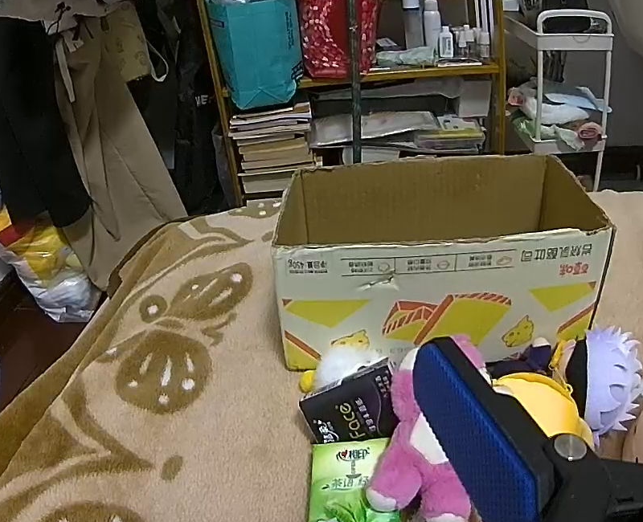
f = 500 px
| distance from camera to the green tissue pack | 26.4 cm |
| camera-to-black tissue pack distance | 30.8 cm |
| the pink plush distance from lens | 25.4 cm |
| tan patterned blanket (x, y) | 134,479 |
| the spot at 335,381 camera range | 32.0 cm |
